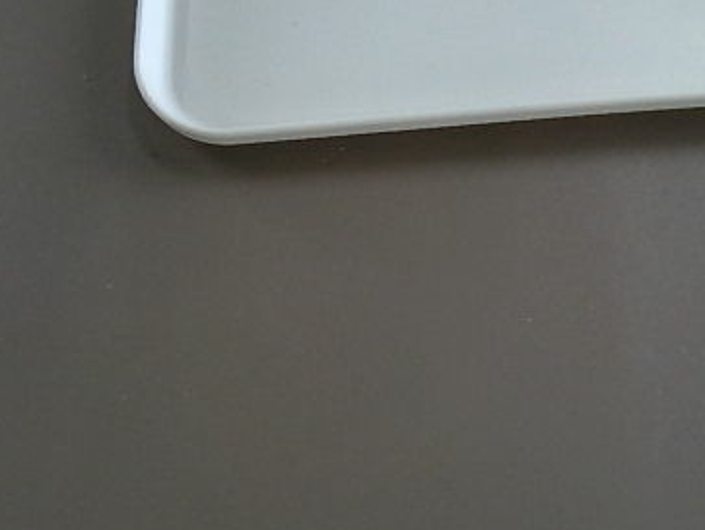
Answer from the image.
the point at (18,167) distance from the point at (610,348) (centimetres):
21
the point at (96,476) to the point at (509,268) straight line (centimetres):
15
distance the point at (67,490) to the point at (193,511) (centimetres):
4
